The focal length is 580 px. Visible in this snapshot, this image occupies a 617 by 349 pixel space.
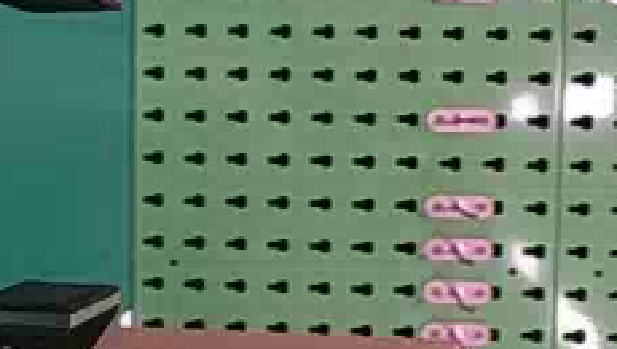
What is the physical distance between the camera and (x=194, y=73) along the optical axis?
75.9cm

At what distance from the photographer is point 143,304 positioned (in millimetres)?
786

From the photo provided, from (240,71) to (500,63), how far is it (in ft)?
1.087

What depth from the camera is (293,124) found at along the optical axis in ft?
2.394

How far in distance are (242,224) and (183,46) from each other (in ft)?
0.771

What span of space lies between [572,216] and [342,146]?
30.9cm

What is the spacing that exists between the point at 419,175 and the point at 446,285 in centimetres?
15.5

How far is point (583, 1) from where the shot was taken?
0.673 meters

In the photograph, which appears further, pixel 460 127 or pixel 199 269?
pixel 199 269

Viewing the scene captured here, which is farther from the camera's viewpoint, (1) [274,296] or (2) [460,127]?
(1) [274,296]

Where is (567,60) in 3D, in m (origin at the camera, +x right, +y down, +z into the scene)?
(0.321, -0.141, 0.683)

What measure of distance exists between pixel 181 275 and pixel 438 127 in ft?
1.252

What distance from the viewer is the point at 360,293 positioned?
77.2 centimetres

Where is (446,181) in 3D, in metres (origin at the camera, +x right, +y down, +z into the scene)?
(0.175, 0.008, 0.720)

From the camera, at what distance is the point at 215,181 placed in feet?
2.466

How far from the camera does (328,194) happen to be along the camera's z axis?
2.418 feet

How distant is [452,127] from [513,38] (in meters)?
0.133

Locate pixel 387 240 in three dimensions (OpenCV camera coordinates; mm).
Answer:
(104, 84, 747)

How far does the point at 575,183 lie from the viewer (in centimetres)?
71.0

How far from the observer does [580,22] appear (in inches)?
26.63
